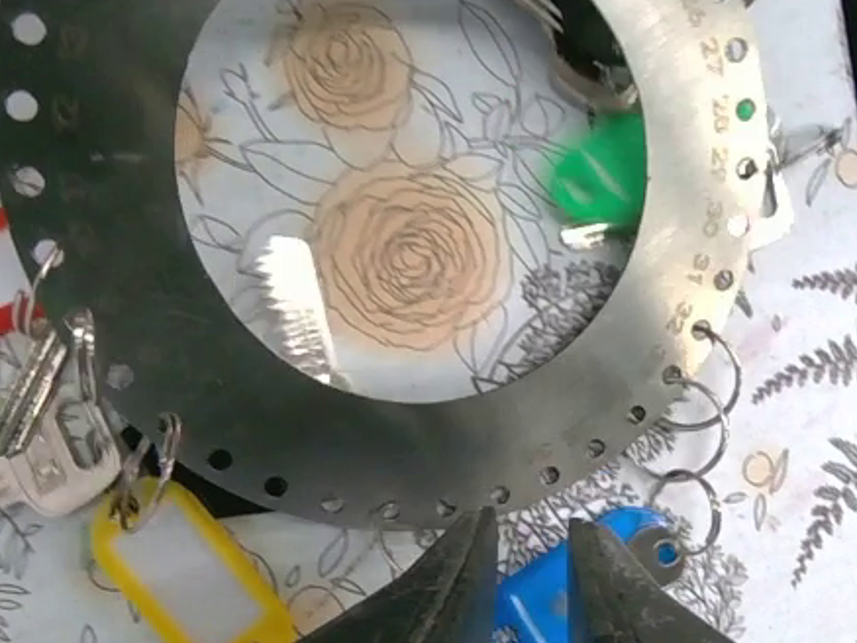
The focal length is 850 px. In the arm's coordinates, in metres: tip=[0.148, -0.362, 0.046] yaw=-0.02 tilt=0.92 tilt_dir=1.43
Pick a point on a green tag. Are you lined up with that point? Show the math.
Green tag: at (599, 177)
Going straight down, the gripper lands at: (502, 528)
Offset right in the image: about 0.019 m
Offset up in the image: about 0.075 m
Image right, in the arm's axes = (cos(yaw), sin(yaw)) = (cos(-0.02), sin(-0.02)) = (1.000, -0.020)
Image up, in the arm's axes = (-sin(yaw), cos(yaw)) = (0.020, 1.000)
Move = offset right * image right + offset up * image up = 0.019 * (1.000, -0.020) + 0.075 * (0.020, 1.000) = (0.021, 0.075) m
Target = tip + move = (0.148, -0.362) + (0.021, 0.075) = (0.169, -0.287) m
Length of the move = sqrt(0.021^2 + 0.075^2) = 0.078 m
Lined up (within 0.02 m)? 0.078 >= 0.02, so no
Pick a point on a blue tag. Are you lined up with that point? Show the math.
Blue tag: at (530, 608)
Going straight down, the gripper lands at: (502, 528)
Offset right in the image: about 0.005 m
Offset up in the image: about -0.017 m
Image right, in the arm's axes = (cos(yaw), sin(yaw)) = (cos(-0.02), sin(-0.02)) = (1.000, -0.020)
Image up, in the arm's axes = (-sin(yaw), cos(yaw)) = (0.020, 1.000)
Move = offset right * image right + offset up * image up = 0.005 * (1.000, -0.020) + (-0.017) * (0.020, 1.000) = (0.005, -0.017) m
Target = tip + move = (0.148, -0.362) + (0.005, -0.017) = (0.153, -0.379) m
Length of the move = sqrt(0.005^2 + (-0.017)^2) = 0.018 m
Lined up (within 0.02 m)? 0.018 < 0.02, so yes
